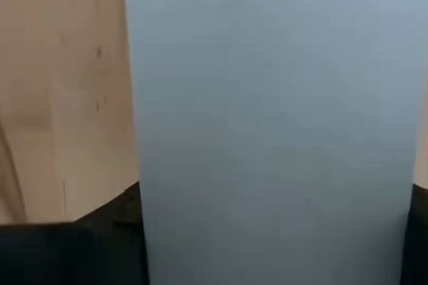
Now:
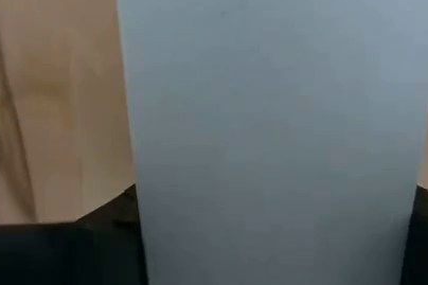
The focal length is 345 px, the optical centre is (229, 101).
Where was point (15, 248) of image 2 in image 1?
on the gripper
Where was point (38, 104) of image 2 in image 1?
[26, 135]
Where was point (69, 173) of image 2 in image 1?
[55, 191]
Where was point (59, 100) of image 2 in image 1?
[44, 130]
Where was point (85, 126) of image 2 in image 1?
[67, 151]
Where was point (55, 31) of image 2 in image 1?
[37, 74]
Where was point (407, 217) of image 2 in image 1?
on the gripper
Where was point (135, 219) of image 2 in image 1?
on the gripper
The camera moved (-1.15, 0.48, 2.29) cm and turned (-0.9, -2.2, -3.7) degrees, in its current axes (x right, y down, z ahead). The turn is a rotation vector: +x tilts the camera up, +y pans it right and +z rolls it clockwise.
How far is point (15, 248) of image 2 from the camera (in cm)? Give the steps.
Match in image 1: it moves with the camera, so can't triangulate
Estimated depth ≈ 3.5 cm
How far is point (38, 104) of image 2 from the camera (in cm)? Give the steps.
Match in image 1: (26, 135)
Lens distortion: small
Without the rotation = (26, 135) rotated by (0.9, 2.2, 3.7) degrees = (42, 116)
Disparity in y = 116 − 104 = 12 px
Pixels from centre = 116 − 101 = 15 px
Depth = (focal length × move down − pixels from centre × move ahead) / disparity = (345 × 0.48 − 15 × 2.29) / 12 = (165.6 − 34.35) / 12 = 131.25 / 12 = 10.9 cm
